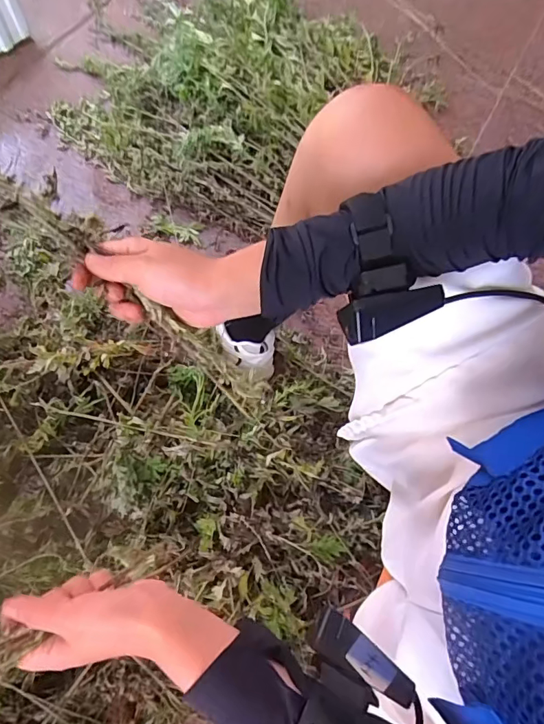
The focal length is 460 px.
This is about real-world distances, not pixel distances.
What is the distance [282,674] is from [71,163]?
102.0cm

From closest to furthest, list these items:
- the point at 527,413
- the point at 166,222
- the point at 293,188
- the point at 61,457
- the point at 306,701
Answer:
the point at 306,701
the point at 527,413
the point at 293,188
the point at 61,457
the point at 166,222

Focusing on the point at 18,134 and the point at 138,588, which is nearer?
the point at 138,588

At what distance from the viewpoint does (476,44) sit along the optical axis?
45.24 inches

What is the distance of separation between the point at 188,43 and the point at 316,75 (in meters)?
0.249

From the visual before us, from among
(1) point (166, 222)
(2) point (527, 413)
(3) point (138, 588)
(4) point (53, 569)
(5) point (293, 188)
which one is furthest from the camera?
(1) point (166, 222)

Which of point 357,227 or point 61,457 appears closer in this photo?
point 357,227

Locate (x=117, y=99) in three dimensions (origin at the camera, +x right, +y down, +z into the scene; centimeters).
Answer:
(-32.7, -53.7, 95.2)

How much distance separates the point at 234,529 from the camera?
607 mm

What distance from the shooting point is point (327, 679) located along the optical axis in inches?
11.31

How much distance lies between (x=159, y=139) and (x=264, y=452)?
0.670 m

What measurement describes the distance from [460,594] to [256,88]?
846mm

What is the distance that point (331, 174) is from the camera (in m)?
0.412

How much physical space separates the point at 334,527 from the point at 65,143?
37.37 inches

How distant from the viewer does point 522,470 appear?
278 mm

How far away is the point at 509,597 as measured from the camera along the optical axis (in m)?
0.228

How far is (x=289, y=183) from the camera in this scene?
0.467 meters

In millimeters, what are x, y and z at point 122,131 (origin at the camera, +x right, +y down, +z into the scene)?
(-298, -446, 898)

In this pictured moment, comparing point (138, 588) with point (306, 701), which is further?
point (138, 588)

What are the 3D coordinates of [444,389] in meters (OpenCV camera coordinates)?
(0.143, 0.026, 0.404)

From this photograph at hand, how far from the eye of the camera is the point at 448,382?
15.77 inches

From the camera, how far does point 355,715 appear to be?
274 mm

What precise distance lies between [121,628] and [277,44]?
3.161 ft
